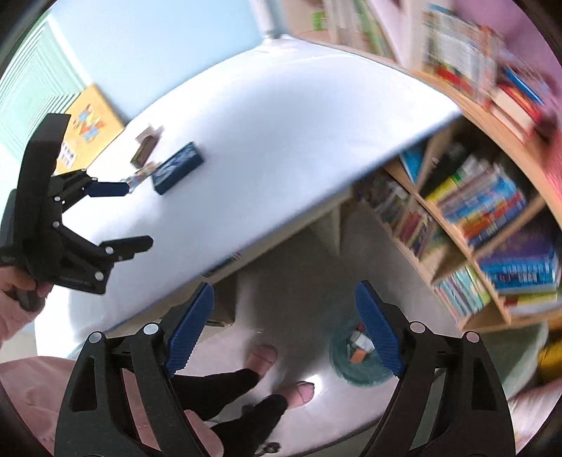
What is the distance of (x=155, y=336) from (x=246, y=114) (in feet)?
1.199

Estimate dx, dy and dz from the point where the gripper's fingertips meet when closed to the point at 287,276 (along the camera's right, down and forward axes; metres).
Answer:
(0.013, 0.179, 0.845)

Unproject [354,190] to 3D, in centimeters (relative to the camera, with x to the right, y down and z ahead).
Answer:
(29.5, -16.1, 85.8)

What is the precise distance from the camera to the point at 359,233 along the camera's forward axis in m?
0.976

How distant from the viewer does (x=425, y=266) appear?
82.2cm

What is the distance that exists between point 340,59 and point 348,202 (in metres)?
0.628

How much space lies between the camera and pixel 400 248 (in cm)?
89.1

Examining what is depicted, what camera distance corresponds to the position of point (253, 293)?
971mm

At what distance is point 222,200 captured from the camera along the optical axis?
25.7 cm

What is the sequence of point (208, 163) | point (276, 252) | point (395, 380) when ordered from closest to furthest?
point (208, 163)
point (395, 380)
point (276, 252)

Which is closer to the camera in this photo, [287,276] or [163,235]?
[163,235]

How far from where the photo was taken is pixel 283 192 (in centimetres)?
24.2

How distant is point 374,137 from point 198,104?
1.311 ft

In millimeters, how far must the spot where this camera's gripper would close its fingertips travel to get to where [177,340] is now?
75

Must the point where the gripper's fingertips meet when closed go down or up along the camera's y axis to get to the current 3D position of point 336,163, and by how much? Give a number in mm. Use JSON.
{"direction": "up", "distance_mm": 115}

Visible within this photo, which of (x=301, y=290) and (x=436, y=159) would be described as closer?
(x=436, y=159)

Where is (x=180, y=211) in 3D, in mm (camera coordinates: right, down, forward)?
(-140, -24, 268)

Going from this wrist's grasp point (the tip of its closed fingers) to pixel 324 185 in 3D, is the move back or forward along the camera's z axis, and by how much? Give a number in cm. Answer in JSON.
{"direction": "forward", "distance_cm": 10.7}

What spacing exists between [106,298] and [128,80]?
676 mm

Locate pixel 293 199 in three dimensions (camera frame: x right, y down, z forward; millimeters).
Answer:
(10, -33, 235)

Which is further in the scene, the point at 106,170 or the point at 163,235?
the point at 106,170

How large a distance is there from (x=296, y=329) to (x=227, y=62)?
1.066m

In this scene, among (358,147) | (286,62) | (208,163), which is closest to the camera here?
(358,147)

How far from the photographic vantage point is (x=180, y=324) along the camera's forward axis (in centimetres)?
7.4

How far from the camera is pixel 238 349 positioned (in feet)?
2.848

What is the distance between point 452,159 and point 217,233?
0.544 m

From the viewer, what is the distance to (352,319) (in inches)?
23.12
